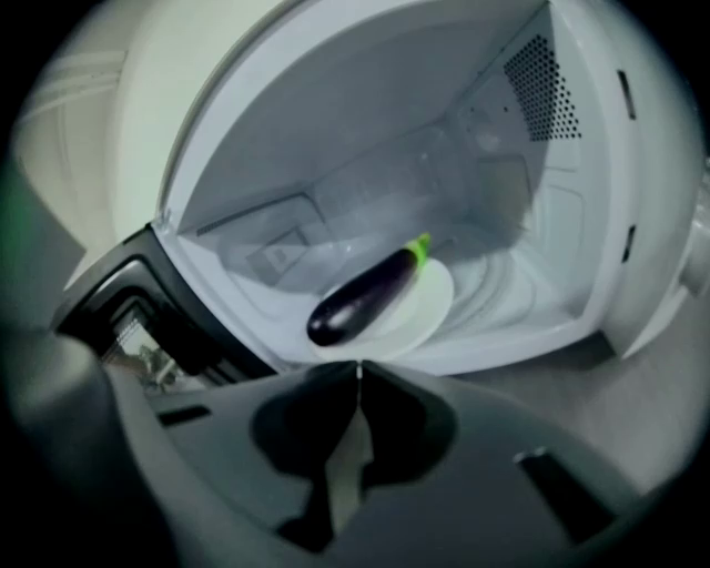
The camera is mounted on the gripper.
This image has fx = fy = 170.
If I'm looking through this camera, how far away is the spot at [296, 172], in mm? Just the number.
221
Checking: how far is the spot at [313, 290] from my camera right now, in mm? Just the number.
263
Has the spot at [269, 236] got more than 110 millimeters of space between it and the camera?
yes
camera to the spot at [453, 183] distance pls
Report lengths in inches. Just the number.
9.5
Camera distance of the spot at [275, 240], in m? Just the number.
0.244
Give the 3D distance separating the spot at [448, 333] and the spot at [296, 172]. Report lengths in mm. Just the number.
283
